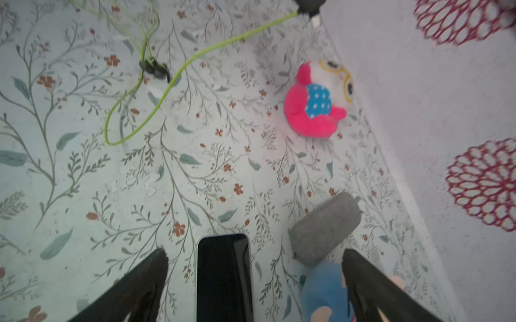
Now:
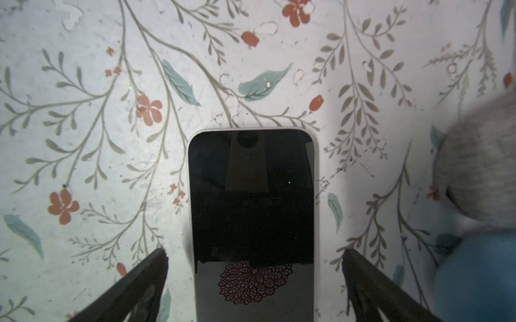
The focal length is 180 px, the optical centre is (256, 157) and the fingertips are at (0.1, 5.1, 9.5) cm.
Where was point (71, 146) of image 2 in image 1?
[135, 250]
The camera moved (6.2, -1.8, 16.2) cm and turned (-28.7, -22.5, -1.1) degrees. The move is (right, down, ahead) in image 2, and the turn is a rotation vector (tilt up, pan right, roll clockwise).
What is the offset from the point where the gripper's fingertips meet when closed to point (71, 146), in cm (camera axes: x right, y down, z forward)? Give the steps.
Match in image 1: (135, 250)
Lens distortion: small
Corrected for the turn = (135, 250) rotated by (28.7, 22.5, 1.1) degrees = (227, 145)
Shift in x = 227 - 71 = 156 px
Pixels from centre = 227 - 256 = -29 px
Depth = (focal length × move right - pixels from centre × move ahead) / shift = (180 × 6.2 - (-29) × 16.2) / 156 = (1116 - (-469.8)) / 156 = 1585.8 / 156 = 10.2 cm
Right of the camera = (x - centre x) × depth / focal length = (71 - 256) × 10.2 / 180 = -10.5 cm
Down from the camera = (y - centre y) × depth / focal length = (146 - 157) × 10.2 / 180 = -0.6 cm
From the fingertips = (right, down, depth) - fingertips = (-10.5, -0.6, 10.2) - (0.1, 5.1, 9.5) = (-10.6, -5.7, 0.7) cm
Between the fingers? no
